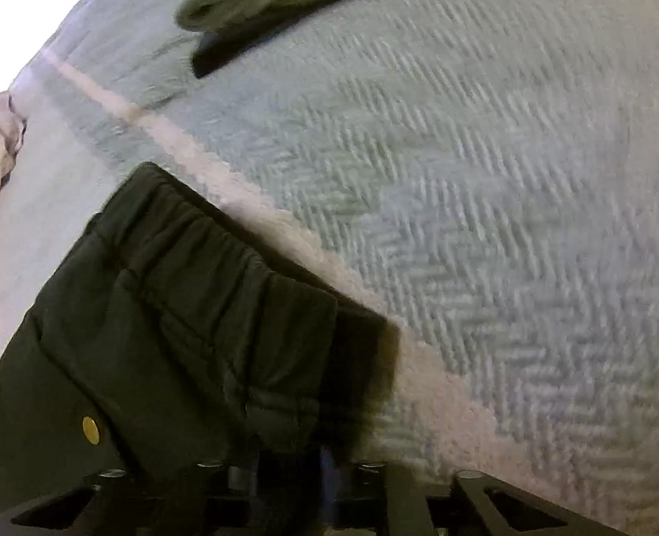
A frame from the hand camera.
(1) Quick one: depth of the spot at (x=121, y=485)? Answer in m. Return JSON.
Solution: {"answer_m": 0.075}
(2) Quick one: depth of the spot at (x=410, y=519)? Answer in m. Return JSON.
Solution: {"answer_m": 0.070}
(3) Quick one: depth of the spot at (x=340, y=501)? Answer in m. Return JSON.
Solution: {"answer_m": 0.086}
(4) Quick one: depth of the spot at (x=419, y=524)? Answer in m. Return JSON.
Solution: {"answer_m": 0.068}
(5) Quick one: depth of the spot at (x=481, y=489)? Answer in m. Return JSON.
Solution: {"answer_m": 0.080}
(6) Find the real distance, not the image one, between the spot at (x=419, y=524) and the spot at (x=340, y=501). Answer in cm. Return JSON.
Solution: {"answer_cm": 2.3}
